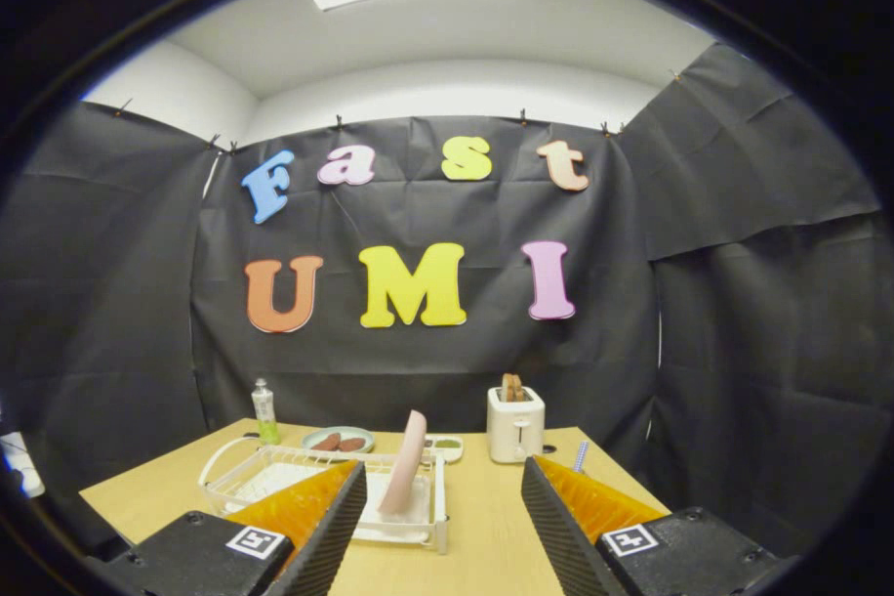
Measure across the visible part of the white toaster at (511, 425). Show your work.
Actual size ~ 13.1 cm
Endpoints: (487, 425), (544, 425)
Size in pixels = 544 - 487 = 57 px
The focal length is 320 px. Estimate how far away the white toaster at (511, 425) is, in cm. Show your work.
Depth = focal length * actual size / size in pixels = 320 * 13.1 / 57 = 73.5 cm
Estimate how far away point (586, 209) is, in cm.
100.7
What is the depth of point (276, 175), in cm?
98.0
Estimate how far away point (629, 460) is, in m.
1.018
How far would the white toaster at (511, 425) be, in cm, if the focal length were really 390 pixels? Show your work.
Depth = focal length * actual size / size in pixels = 390 * 13.1 / 57 = 89.6 cm
